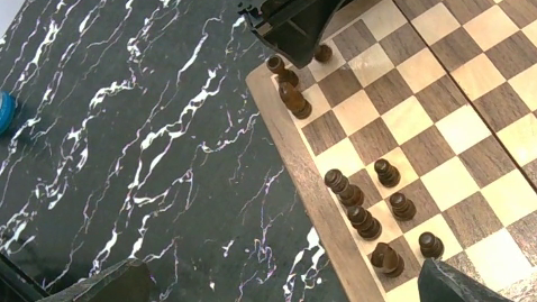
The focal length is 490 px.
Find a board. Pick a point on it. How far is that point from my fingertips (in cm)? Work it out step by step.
Where the fingertips would meet: pixel (280, 270), depth: about 14.9 cm
Board: pixel (393, 115), depth: about 37.1 cm
Ahead = object depth - fingertip depth = 37.1 - 14.9 = 22.2 cm
Right of the fingertips: about 7.4 cm
Down from the fingertips: about -9.2 cm
Straight-line distance = sqrt(ahead^2 + right^2 + down^2) = sqrt(22.2^2 + 7.4^2 + (-9.2)^2) = 25.1 cm
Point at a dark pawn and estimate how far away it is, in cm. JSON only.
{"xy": [366, 225], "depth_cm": 32.6}
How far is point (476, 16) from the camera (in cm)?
36.9
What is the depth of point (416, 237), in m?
0.336
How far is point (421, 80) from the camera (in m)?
0.370
